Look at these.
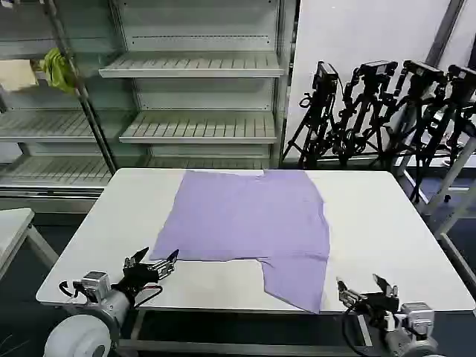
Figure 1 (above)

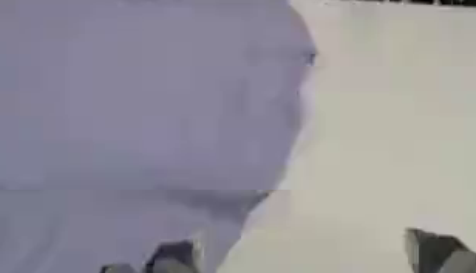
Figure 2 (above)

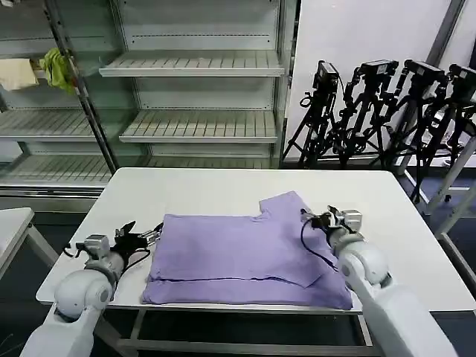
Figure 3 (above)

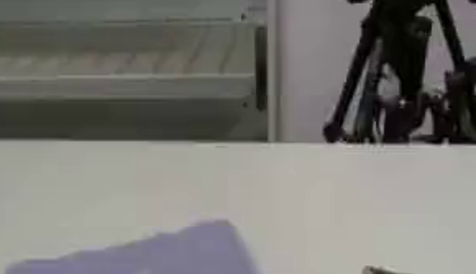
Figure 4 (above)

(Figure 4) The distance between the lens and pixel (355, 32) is 119.8 centimeters.
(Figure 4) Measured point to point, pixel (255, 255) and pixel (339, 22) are 92.6 centimeters apart.
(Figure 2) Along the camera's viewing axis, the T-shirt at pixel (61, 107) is 47.0 centimeters out.
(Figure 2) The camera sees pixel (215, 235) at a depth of 34.0 centimeters.
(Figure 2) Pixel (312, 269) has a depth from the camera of 31.4 centimeters.
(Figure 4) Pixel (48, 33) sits 120.5 centimeters from the camera.
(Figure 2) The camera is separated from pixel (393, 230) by 33.8 centimeters.
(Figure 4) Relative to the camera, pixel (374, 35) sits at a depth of 93.9 centimeters.
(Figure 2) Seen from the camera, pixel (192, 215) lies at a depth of 35.5 centimeters.
